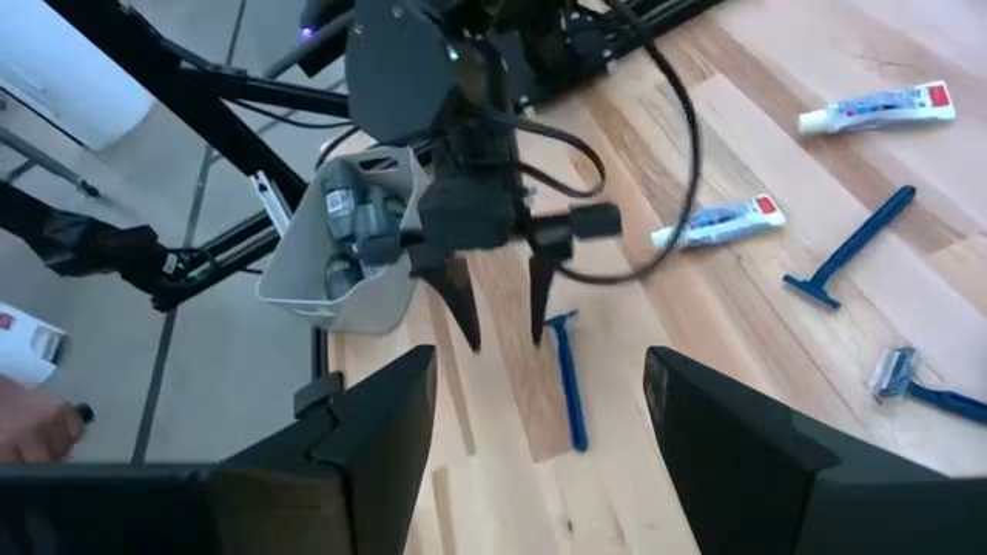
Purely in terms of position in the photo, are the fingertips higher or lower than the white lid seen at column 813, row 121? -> lower
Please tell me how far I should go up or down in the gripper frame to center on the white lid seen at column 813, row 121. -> 3.5 centimeters up
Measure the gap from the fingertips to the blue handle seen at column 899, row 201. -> ~39.0 centimeters
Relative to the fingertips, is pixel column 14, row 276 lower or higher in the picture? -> higher
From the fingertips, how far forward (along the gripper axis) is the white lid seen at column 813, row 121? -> ~34.2 centimeters
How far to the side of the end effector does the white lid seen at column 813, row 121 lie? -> 25.6 centimeters right
